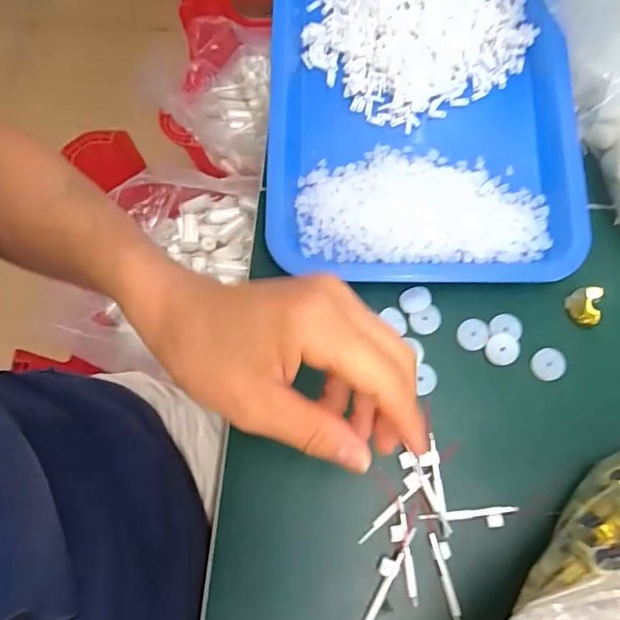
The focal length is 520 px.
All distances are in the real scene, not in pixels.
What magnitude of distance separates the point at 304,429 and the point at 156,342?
0.077m

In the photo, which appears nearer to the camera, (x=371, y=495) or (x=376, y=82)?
(x=371, y=495)

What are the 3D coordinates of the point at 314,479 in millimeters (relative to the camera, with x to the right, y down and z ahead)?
(3, 104, 326)

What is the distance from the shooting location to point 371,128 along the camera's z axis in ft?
1.310

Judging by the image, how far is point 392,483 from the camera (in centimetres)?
32.3

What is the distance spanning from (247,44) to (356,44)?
625mm

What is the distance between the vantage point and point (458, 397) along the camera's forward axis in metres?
0.350

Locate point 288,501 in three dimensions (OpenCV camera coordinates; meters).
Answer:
(-0.012, 0.115, 0.321)

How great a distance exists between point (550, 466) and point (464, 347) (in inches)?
3.68

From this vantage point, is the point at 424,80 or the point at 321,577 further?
the point at 424,80

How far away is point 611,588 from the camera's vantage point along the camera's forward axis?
0.684 ft

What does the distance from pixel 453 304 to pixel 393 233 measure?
2.59 inches

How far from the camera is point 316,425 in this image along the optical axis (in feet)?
0.726

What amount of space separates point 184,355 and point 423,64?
30.1cm

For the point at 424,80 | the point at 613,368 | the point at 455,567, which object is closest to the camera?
the point at 455,567

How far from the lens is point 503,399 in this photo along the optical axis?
0.346m

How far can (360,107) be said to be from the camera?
1.322 feet

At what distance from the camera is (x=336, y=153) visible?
1.288 feet

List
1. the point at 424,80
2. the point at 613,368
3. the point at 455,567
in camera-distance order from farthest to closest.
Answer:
1. the point at 424,80
2. the point at 613,368
3. the point at 455,567

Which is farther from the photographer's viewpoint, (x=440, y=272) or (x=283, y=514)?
(x=440, y=272)

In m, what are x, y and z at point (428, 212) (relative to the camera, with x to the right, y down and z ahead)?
(0.086, -0.071, 0.367)

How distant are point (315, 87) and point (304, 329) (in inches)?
10.96

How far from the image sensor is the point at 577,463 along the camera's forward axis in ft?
1.073
